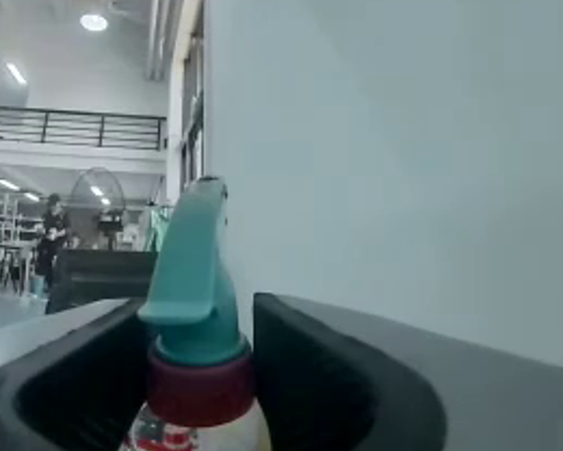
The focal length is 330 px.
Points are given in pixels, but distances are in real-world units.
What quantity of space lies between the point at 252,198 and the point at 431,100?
0.942m

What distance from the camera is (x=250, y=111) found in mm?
1380

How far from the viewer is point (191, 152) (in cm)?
486.0

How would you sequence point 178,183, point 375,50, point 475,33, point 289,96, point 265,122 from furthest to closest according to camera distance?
point 178,183
point 265,122
point 289,96
point 375,50
point 475,33

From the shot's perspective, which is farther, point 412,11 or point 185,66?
point 185,66

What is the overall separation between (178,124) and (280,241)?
17.102ft

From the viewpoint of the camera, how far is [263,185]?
4.127 ft

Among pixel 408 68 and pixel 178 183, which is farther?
pixel 178 183

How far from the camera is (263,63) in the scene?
3.963ft

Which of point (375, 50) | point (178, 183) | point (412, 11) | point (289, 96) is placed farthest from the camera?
point (178, 183)

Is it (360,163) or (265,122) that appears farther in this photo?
(265,122)

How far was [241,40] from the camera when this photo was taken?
4.810ft

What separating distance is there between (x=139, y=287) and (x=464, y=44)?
1.232 metres

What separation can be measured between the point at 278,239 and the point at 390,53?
2.310 ft

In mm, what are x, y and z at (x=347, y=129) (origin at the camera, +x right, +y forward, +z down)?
(157, 743, -215)

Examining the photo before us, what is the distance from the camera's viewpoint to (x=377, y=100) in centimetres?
64.2

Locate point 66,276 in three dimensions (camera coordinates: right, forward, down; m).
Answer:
(-0.788, 1.096, 0.231)

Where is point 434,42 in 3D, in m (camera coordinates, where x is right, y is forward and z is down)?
(0.272, 0.490, -0.288)

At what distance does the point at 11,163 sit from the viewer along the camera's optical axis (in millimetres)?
4974

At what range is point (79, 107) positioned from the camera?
5.299 metres

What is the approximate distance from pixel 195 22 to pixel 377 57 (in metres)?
5.101

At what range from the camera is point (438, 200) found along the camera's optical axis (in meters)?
0.533

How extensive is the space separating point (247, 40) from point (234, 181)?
2.288ft
